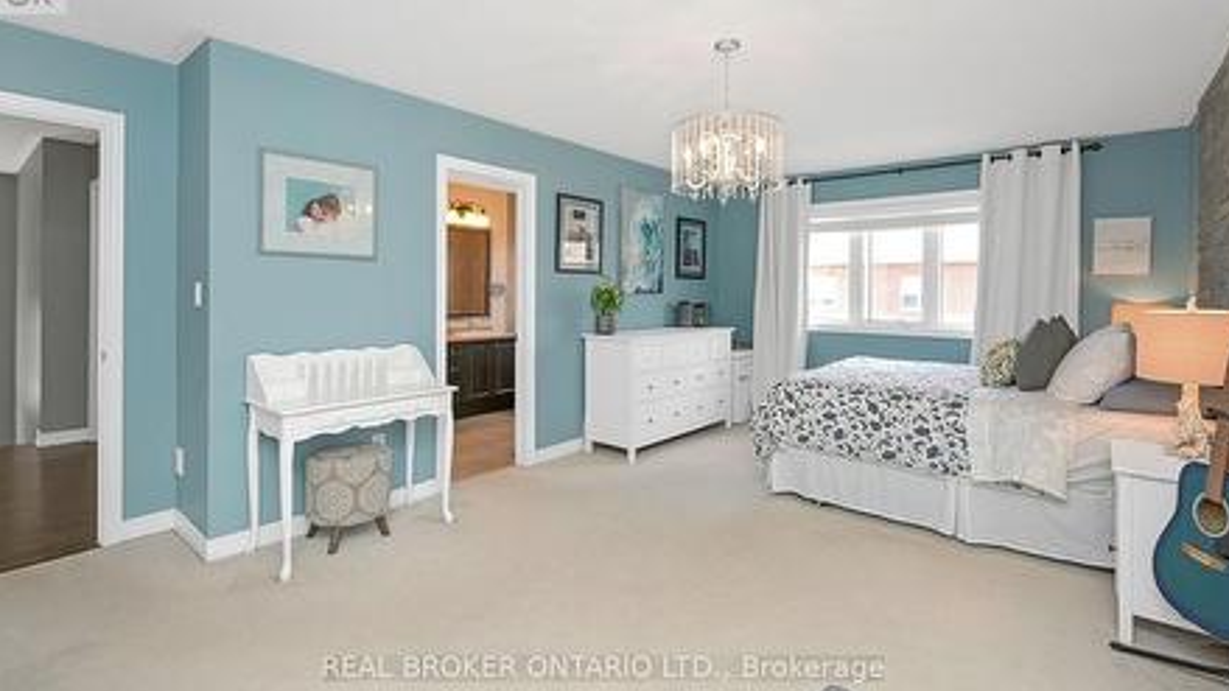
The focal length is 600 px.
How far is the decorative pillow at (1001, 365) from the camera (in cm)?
350.6
